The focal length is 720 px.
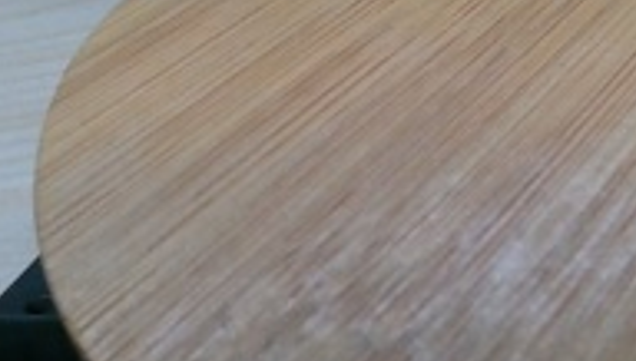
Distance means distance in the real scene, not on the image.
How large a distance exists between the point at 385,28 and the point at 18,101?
165mm

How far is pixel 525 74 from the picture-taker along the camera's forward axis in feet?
0.201

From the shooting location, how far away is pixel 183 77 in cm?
6.2

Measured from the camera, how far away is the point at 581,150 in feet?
0.182

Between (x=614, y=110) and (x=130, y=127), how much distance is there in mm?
39

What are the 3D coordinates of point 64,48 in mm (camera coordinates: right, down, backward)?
(-76, -40, -221)

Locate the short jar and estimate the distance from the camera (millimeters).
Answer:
(515, 226), 51 millimeters

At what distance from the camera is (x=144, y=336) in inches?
1.83

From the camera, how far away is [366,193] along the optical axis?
53 millimetres

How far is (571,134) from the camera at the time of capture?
2.24 inches

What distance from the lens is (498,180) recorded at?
0.177ft

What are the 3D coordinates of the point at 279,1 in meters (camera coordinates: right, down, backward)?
(-0.003, -0.017, -0.069)

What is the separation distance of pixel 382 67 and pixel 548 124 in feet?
0.049

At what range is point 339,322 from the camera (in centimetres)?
4.7
